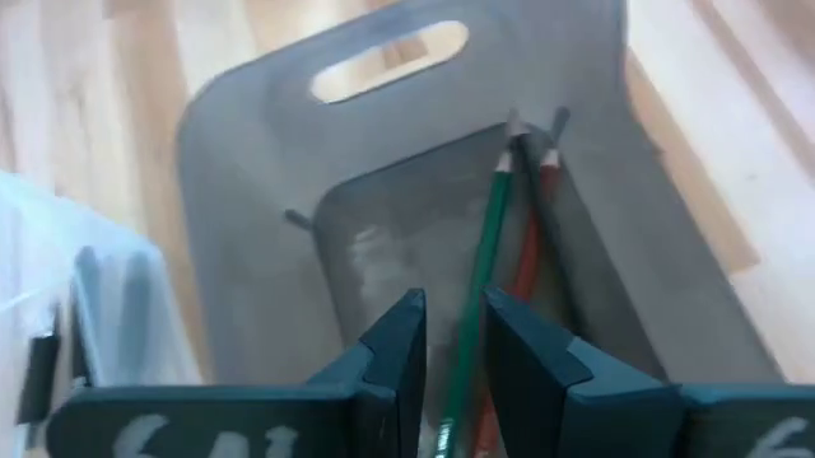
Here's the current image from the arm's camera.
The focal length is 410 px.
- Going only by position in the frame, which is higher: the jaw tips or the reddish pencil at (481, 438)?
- The jaw tips
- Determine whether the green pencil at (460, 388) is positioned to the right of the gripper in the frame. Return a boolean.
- True
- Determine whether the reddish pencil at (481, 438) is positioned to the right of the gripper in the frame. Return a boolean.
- True
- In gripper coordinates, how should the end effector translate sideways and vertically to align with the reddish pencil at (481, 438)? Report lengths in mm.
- Right 18 mm, then down 79 mm
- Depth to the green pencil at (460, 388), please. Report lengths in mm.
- ~171 mm
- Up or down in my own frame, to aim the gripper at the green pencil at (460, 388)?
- Down
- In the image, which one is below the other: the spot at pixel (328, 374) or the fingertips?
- The spot at pixel (328, 374)
